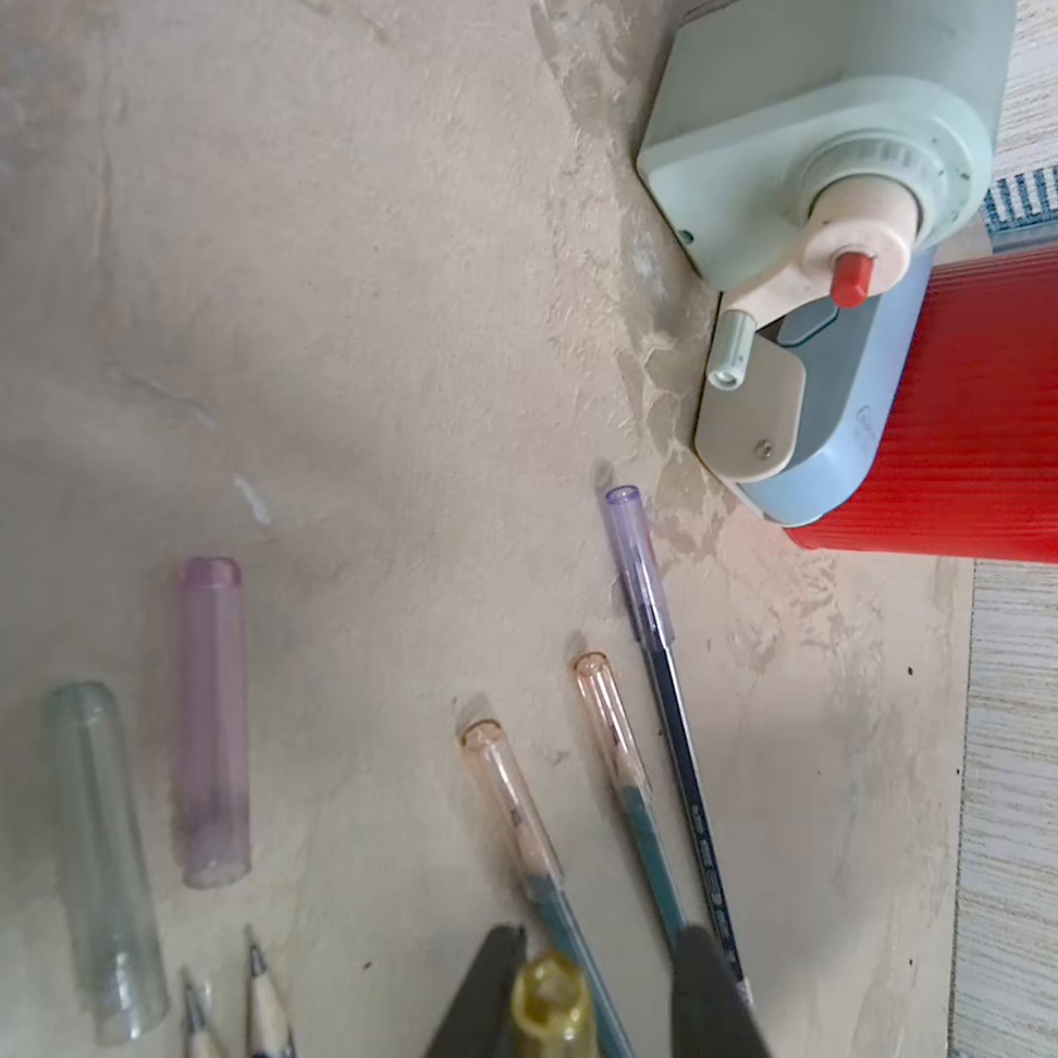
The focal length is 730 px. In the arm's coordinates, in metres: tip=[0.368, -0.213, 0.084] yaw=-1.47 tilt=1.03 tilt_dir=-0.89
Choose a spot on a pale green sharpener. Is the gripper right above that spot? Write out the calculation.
Pale green sharpener: pixel (835, 74)
Going straight down, the gripper lands at: (320, 854)
Error right in the image ≈ 0.088 m
Error up in the image ≈ 0.156 m
Image right, in the arm's axes = (cos(yaw), sin(yaw)) = (cos(-1.47), sin(-1.47)) = (0.101, -0.995)
Image up, in the arm's axes = (-sin(yaw), cos(yaw)) = (0.995, 0.101)
Move = error right × image right + error up × image up = 0.088 × (0.101, -0.995) + 0.156 × (0.995, 0.101) = (0.164, -0.072) m
New position = tip + move = (0.368, -0.213) + (0.164, -0.072) = (0.532, -0.285) m
Distance to move = √(0.164² + (-0.072)²) = 0.179 m
Lined up (within 0.02 m)? 0.179 ≥ 0.02, so no
